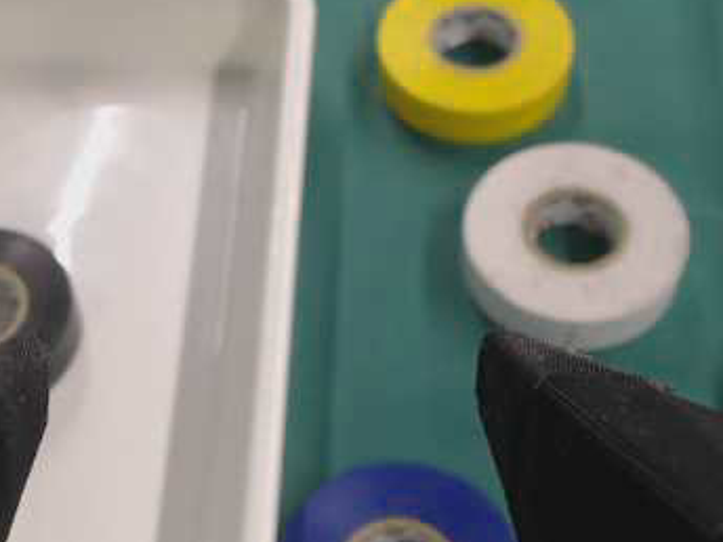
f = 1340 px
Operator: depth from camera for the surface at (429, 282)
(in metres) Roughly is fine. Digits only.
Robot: 0.48
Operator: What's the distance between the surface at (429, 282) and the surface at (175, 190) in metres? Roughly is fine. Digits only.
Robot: 0.10
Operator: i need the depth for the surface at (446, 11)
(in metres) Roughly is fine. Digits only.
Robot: 0.53
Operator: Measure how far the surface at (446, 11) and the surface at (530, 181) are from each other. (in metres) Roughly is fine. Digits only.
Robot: 0.09
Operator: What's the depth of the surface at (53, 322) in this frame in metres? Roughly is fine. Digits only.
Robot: 0.45
